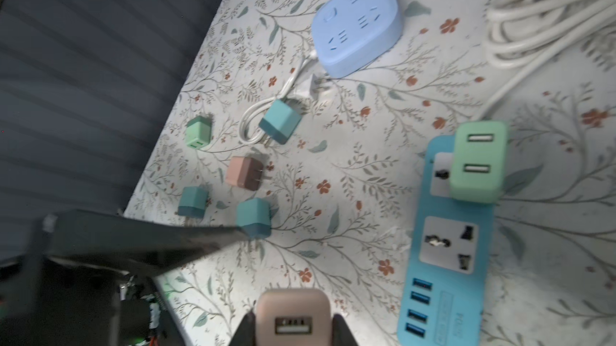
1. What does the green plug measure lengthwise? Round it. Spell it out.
Five centimetres
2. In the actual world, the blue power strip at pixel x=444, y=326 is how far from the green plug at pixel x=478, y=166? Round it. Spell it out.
Eleven centimetres
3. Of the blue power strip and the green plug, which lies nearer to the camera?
The green plug
